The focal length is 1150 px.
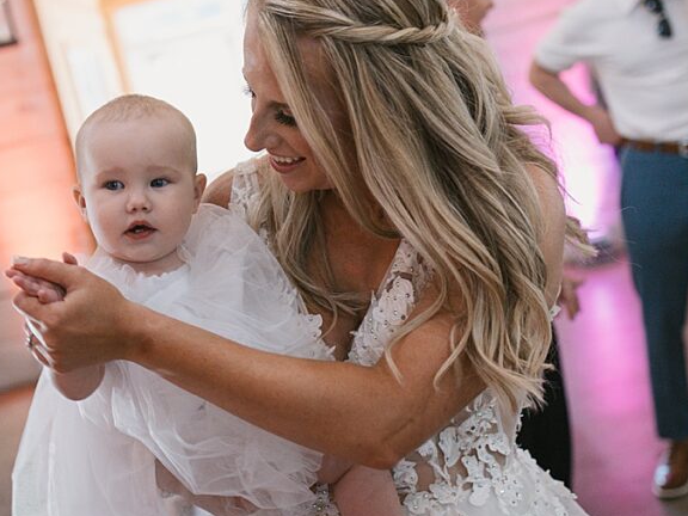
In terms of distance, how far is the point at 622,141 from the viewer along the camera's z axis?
3.76 metres

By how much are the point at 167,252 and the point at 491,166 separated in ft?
1.51

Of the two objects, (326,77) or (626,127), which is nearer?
(326,77)

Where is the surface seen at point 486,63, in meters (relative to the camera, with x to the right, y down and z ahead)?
(0.19, -0.26, 1.54)

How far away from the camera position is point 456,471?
5.56 ft

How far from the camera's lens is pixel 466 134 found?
4.69ft

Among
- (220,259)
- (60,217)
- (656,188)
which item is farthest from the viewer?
(60,217)

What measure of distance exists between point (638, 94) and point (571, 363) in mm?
1834

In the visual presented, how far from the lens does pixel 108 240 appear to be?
1.54m

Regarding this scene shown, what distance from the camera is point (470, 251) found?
55.3 inches

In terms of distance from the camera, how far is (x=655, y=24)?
366 cm

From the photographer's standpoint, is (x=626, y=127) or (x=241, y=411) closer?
(x=241, y=411)

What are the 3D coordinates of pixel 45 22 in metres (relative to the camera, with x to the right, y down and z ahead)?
(-1.70, -1.35, 6.55)

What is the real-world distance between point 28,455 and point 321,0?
788 millimetres

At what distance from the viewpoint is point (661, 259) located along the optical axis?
3679 millimetres

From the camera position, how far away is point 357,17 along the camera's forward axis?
1.37 m

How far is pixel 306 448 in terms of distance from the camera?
147cm

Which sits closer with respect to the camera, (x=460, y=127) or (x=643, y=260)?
(x=460, y=127)

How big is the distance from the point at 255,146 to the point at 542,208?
39 cm

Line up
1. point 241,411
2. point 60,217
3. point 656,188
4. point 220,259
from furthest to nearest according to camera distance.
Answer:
point 60,217
point 656,188
point 220,259
point 241,411

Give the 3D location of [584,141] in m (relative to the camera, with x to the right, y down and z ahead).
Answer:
(1.38, -0.67, 6.67)

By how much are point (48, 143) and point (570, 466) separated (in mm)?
4754

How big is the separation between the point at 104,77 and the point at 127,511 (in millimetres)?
5770
